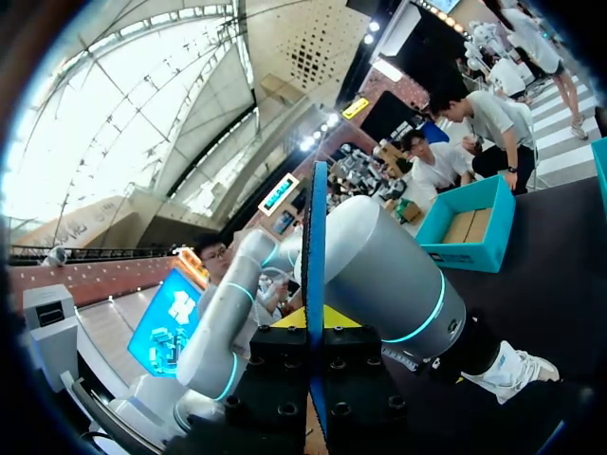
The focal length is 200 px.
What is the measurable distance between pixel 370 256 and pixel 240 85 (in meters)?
6.351

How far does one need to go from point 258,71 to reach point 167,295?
620.0cm

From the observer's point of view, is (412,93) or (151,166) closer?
(151,166)

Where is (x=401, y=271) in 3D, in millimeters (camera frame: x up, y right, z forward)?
(-27, 60, 131)

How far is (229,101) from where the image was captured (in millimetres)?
4464

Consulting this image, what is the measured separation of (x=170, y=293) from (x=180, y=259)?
166.13 inches

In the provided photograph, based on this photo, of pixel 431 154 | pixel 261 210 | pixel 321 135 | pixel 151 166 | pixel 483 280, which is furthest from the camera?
pixel 261 210

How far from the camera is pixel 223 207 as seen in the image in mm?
6787

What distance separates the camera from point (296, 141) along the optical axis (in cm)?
688.2

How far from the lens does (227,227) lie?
7433mm

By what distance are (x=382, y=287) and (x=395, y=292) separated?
0.040 feet

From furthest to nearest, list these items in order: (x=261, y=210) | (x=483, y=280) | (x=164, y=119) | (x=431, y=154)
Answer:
1. (x=261, y=210)
2. (x=164, y=119)
3. (x=431, y=154)
4. (x=483, y=280)

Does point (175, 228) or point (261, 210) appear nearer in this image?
point (175, 228)

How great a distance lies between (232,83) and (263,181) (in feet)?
13.168

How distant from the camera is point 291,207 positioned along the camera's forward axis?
7299mm

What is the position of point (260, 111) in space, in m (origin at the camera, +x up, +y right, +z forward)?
(4.241, -1.960, 5.822)

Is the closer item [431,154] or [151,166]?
[431,154]

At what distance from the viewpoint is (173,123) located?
3.356 meters

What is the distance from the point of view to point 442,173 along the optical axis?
1322 millimetres

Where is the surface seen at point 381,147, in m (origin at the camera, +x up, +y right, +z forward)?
(2.399, 1.815, 5.012)

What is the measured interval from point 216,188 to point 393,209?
18.517 ft

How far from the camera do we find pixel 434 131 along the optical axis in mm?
2370

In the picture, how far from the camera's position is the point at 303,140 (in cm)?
685.1
